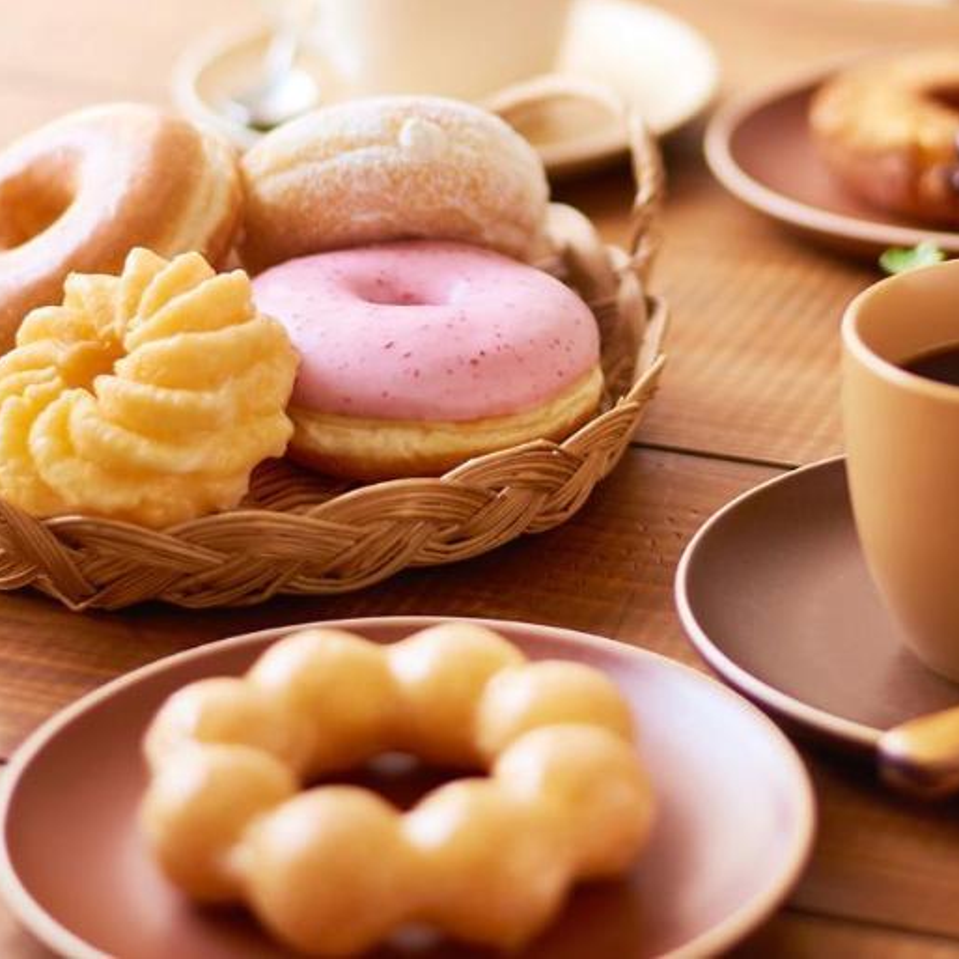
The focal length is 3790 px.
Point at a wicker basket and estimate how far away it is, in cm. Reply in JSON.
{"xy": [282, 497], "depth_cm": 88.5}
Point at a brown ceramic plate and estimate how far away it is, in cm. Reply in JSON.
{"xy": [864, 680], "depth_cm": 81.5}
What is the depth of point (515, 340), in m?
0.886
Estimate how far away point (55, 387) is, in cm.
84.8
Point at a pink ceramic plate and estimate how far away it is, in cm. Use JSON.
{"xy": [855, 226], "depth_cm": 106.4}
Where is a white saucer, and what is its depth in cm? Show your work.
Pixel: (560, 125)
Opposite edges: (176, 81), (717, 77)
Size in pixels = √((717 − 176)² + (81 − 77)²) = 541 px
True size ≈ 17.5 cm
Depth = focal length × true size / size in pixels = 3790 × 17.5 / 541 = 122.6 cm
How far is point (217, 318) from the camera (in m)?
0.853
